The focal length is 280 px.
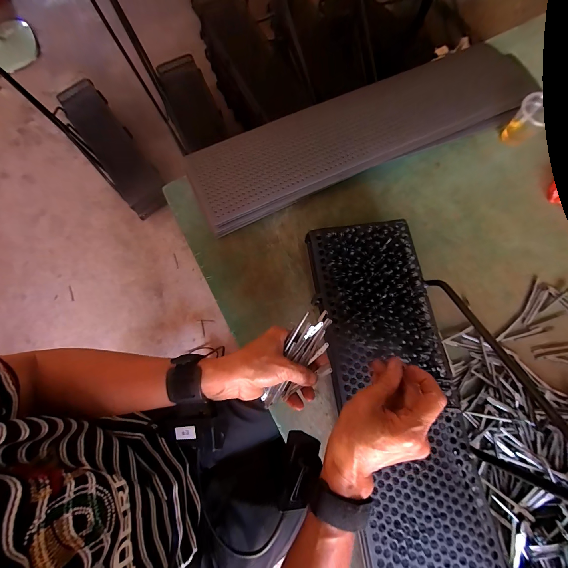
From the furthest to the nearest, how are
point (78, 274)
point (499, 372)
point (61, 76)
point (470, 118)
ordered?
point (61, 76) → point (78, 274) → point (470, 118) → point (499, 372)

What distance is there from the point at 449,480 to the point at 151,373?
1.158 ft

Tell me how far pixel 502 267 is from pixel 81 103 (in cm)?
146.9

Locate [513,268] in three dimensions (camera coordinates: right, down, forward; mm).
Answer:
(372, -26, 451)

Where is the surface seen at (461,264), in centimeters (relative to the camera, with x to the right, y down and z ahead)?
(29.0, -3.2, 45.4)

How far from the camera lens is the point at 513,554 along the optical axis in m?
0.340

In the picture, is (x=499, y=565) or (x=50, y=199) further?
(x=50, y=199)

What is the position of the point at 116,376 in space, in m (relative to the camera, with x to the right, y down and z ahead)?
(-0.170, 0.093, 0.283)

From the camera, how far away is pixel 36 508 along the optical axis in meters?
0.185

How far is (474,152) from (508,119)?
0.269ft

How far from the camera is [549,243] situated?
455 mm

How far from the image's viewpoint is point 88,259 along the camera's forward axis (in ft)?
3.391

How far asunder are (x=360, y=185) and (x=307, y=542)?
479mm

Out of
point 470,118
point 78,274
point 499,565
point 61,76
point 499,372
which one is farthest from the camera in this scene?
point 61,76

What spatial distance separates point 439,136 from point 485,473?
0.524 metres

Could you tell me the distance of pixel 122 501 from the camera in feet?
0.798

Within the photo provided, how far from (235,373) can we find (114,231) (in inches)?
40.48

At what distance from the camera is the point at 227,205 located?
17.24 inches

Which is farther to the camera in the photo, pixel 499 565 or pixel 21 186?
pixel 21 186

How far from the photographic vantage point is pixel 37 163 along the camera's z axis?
3.642 feet

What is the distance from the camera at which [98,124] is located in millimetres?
1101

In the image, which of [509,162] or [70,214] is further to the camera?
[70,214]

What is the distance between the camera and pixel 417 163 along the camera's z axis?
50.1 centimetres
